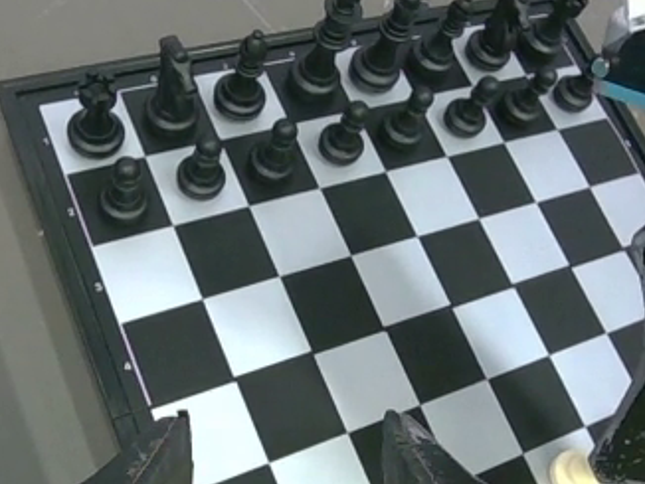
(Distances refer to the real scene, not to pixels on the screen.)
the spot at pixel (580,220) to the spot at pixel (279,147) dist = 16.0 cm.
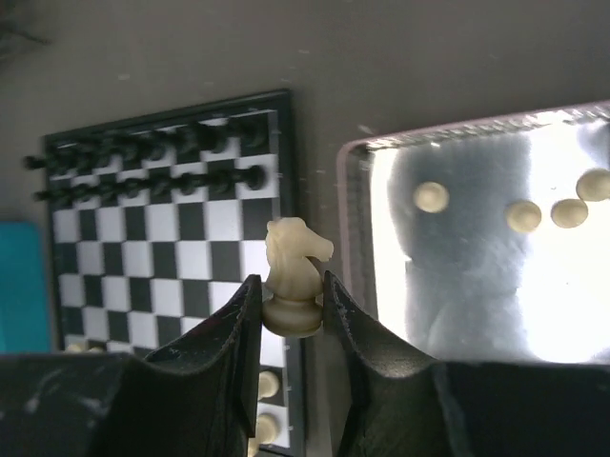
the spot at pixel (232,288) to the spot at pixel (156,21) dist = 27.8 cm.
